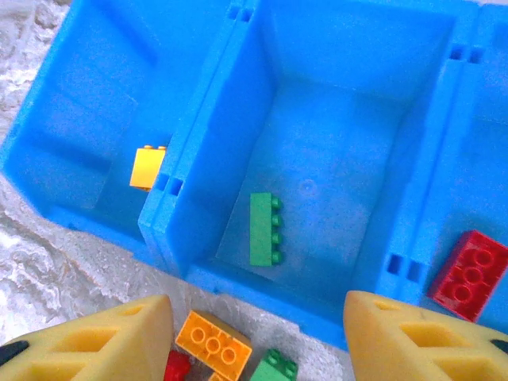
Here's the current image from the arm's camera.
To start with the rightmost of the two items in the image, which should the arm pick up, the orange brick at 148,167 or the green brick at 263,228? the green brick
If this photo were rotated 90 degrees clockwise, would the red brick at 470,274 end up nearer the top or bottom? bottom
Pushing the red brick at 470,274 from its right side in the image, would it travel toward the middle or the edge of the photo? the middle
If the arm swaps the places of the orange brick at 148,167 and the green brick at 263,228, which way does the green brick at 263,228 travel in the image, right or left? left
